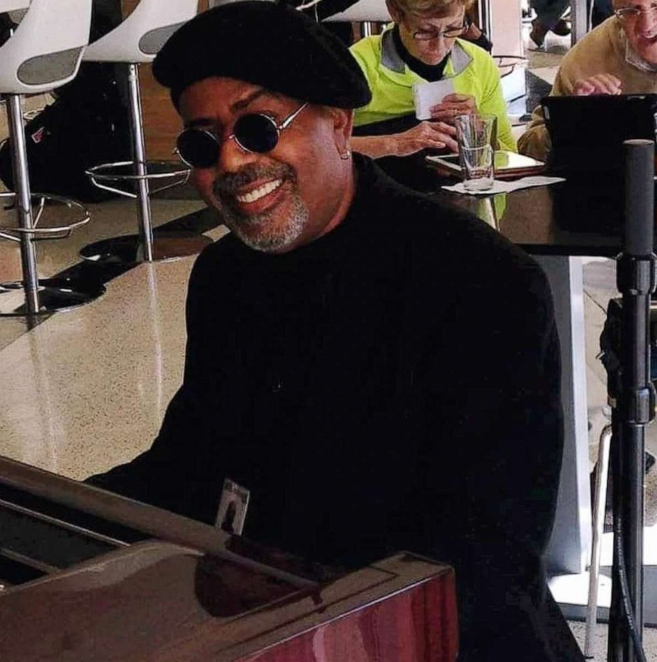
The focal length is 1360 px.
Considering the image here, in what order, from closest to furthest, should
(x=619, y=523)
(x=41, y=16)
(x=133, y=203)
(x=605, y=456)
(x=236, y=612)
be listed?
(x=236, y=612) → (x=619, y=523) → (x=605, y=456) → (x=41, y=16) → (x=133, y=203)

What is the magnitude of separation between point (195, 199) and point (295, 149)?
4.49m

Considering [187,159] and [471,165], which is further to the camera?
[471,165]

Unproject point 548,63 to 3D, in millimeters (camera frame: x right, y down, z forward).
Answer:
(1604, -1946, 9922)

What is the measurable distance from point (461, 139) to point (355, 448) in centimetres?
117

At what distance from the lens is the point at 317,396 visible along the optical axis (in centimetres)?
143

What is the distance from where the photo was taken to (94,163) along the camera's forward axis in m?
5.66

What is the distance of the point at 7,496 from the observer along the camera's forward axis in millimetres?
997

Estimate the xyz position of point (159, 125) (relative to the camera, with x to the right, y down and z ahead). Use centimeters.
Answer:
(-73, -90, 593)

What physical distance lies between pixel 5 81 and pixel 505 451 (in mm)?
3008

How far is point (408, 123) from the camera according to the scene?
321 cm

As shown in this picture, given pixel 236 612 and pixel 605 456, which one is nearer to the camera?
pixel 236 612

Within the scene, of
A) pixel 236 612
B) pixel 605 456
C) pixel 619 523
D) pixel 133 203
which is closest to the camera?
pixel 236 612

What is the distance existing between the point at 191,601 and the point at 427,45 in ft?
8.49

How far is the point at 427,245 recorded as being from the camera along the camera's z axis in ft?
4.70

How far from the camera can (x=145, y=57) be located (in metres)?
4.63

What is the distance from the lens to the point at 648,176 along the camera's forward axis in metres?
1.31

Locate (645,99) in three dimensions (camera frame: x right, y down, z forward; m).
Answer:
(0.54, -0.39, 2.32)

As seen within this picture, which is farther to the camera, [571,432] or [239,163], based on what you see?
[571,432]

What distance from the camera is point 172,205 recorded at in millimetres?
5770

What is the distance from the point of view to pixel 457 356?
4.47ft

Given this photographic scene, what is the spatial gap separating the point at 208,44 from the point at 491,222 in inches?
33.5

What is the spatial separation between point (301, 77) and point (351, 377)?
32 cm
